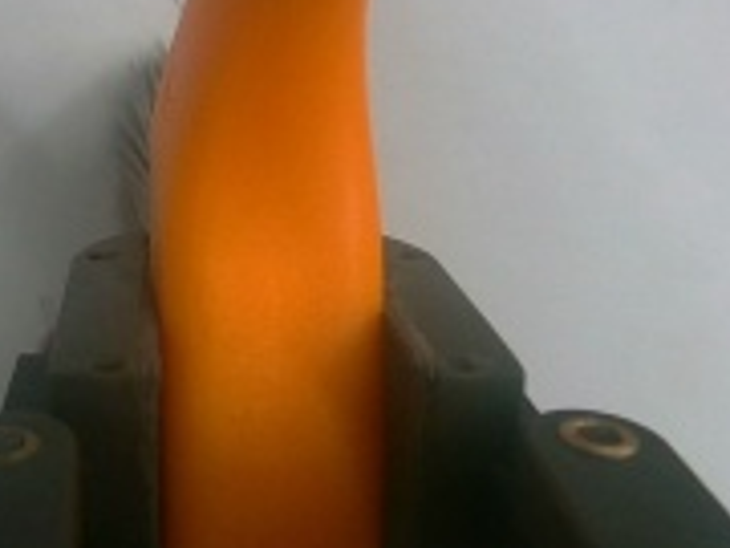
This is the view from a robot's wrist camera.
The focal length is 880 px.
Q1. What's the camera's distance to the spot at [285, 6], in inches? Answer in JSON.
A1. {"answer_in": 2.8}

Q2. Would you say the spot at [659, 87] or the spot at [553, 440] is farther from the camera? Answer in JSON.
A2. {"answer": "spot at [659, 87]"}

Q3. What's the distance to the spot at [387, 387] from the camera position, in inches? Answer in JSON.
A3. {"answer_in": 3.1}

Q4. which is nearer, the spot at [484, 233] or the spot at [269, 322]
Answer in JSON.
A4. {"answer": "spot at [269, 322]"}

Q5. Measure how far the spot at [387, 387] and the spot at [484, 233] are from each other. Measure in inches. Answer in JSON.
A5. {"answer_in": 4.3}

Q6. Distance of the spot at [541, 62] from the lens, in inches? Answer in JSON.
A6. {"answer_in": 7.6}

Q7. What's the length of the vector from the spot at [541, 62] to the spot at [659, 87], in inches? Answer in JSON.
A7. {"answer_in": 1.4}

